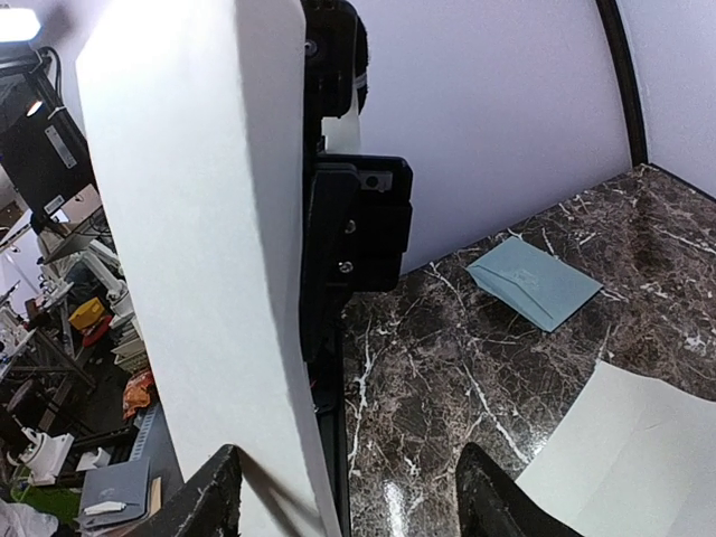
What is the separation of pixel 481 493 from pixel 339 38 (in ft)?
0.488

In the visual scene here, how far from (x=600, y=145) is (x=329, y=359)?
679 millimetres

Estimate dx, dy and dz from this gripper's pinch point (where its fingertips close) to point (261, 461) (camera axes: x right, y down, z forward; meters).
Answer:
(-0.024, 0.001, 0.001)

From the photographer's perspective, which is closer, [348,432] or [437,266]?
[348,432]

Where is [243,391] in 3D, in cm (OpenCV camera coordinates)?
(-2.6, 3.0, 8.9)

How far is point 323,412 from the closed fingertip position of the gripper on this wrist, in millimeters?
469

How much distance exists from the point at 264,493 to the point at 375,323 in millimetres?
553

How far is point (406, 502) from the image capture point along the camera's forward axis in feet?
1.219

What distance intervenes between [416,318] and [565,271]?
0.816 feet

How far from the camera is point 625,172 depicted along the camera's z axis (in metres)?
0.615

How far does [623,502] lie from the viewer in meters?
0.249

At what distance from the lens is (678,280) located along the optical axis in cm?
39.0

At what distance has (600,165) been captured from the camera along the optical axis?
2.167 feet

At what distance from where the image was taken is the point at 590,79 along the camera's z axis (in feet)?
1.883

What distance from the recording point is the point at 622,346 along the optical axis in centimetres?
37.8

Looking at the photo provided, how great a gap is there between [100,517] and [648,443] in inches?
32.84

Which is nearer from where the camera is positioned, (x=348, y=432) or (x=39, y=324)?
(x=348, y=432)

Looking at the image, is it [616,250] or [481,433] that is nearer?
[481,433]

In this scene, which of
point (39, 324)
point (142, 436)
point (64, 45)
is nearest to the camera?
point (64, 45)

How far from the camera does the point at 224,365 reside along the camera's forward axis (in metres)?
0.089

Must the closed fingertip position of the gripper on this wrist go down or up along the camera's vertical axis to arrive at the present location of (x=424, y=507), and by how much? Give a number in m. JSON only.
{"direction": "down", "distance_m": 0.206}

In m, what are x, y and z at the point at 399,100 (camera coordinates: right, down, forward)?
(0.088, -0.283, 0.596)

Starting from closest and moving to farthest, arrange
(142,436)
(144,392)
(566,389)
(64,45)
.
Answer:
(566,389) < (64,45) < (142,436) < (144,392)

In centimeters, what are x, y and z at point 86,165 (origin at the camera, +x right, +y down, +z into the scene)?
(-51.1, -20.4, 61.4)

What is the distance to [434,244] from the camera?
2.391 ft

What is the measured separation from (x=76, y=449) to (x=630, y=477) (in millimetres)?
1093

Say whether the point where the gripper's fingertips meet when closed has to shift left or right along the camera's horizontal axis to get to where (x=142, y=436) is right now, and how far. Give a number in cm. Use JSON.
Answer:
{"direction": "left", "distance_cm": 43.1}
